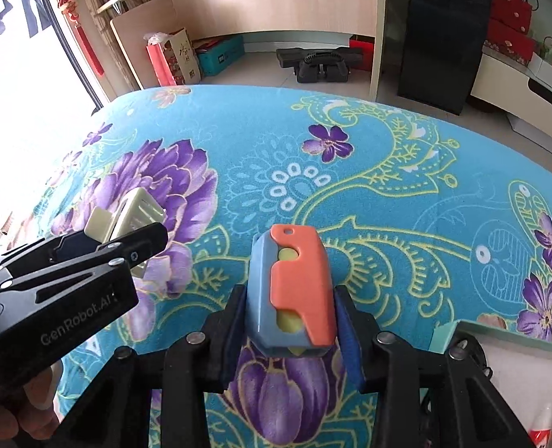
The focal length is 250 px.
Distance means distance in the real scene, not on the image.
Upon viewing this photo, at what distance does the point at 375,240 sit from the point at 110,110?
47.7 centimetres

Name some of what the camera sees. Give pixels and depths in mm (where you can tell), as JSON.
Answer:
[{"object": "orange-and-blue toy", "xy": [293, 294], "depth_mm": 107}, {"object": "white tray", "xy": [531, 363]}]

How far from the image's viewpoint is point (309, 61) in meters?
0.75

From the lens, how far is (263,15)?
3.186 feet

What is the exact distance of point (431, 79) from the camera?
78.0 cm

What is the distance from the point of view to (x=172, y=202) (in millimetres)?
208

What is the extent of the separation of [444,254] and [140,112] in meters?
0.42

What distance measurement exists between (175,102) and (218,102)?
0.255 feet

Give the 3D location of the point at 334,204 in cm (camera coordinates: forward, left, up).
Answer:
(17.7, -4.3, 1.5)

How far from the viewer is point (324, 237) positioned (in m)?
0.17

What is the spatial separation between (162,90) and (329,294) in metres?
0.40

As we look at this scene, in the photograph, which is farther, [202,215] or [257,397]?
[202,215]

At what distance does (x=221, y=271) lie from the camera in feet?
0.55

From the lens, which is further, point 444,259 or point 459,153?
point 459,153

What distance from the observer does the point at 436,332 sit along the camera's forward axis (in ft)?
0.39

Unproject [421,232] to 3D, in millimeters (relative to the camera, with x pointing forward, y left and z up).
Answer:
(155, -104, -6)

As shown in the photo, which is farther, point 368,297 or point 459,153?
point 459,153

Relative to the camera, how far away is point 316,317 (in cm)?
10.1
